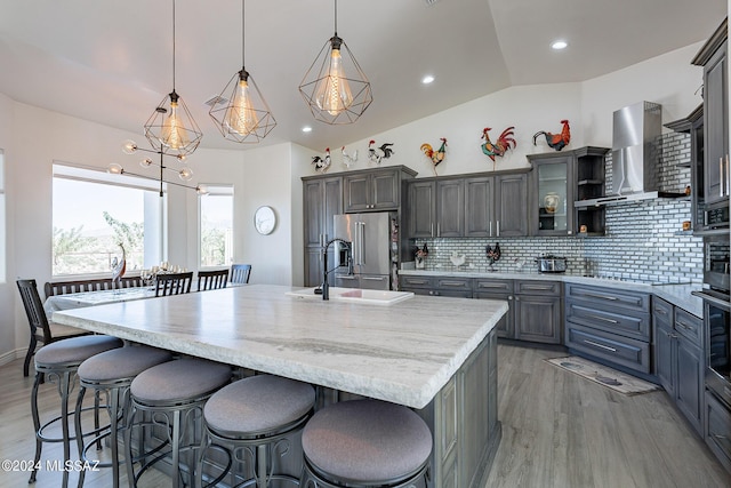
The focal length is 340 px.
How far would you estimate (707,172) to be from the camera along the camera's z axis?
2.19 metres

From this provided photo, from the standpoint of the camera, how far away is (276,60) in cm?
337

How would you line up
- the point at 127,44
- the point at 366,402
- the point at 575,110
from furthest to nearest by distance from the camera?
1. the point at 575,110
2. the point at 127,44
3. the point at 366,402

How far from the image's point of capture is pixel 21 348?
3.79 meters

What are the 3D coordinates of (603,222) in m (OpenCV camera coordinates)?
(2.84, -0.26, 4.04)

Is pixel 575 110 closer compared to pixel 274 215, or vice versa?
pixel 575 110

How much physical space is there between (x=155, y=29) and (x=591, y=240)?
5095 mm

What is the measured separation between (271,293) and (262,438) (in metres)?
1.50

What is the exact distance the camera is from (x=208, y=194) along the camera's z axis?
570 centimetres

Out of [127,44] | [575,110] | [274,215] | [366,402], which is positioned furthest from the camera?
[274,215]

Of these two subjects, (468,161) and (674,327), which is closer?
(674,327)

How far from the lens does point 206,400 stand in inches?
56.9

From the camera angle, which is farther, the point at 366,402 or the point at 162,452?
the point at 162,452

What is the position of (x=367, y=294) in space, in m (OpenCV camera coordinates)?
(0.01, 0.34, 2.31)

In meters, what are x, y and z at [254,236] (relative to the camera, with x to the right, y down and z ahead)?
(-1.88, -0.14, 5.71)

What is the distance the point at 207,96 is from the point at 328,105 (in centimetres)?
264

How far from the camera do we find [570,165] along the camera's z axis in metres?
4.04

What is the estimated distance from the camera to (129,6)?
8.20 ft

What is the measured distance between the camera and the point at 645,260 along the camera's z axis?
3.62 meters

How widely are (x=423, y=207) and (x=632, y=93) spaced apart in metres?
2.74

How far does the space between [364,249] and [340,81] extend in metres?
3.17

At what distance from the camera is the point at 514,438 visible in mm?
2256

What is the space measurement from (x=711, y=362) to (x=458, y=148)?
12.3 feet
